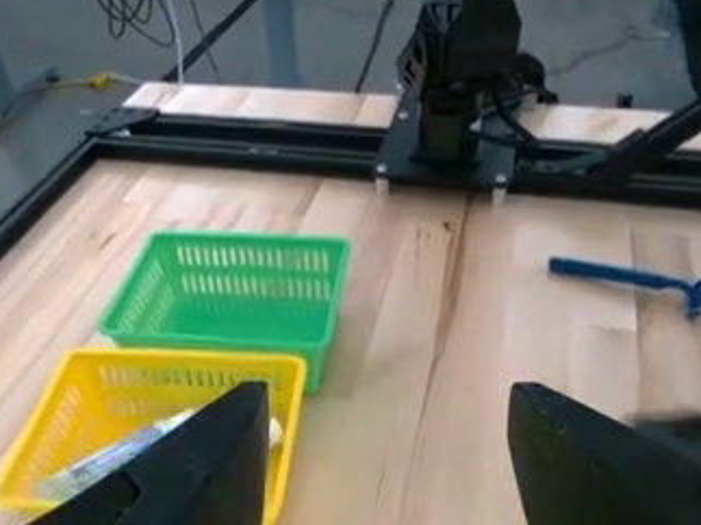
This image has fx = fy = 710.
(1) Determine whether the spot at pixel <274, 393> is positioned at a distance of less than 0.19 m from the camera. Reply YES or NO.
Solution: NO
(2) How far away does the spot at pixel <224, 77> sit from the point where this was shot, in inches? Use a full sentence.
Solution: In this image, the depth of the spot at pixel <224, 77> is roughly 113.8 in.
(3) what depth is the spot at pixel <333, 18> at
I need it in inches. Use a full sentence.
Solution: The spot at pixel <333, 18> is at a depth of 132.5 in.
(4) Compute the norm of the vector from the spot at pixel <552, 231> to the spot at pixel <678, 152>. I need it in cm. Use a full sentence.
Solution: Taking depth into account, the spot at pixel <552, 231> and the spot at pixel <678, 152> are 16.1 cm apart.
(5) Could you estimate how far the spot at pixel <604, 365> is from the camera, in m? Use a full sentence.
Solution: The depth of the spot at pixel <604, 365> is 0.480 m.
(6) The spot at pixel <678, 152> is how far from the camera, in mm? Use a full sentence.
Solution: The estimated depth of the spot at pixel <678, 152> from the camera is 661 mm.
